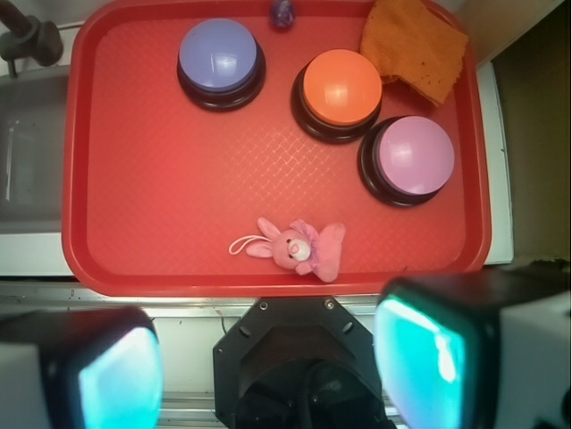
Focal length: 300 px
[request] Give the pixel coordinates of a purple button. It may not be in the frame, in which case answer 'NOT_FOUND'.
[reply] (219,55)
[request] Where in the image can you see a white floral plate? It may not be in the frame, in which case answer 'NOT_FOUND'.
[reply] NOT_FOUND
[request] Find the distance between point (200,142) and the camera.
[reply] 290 mm
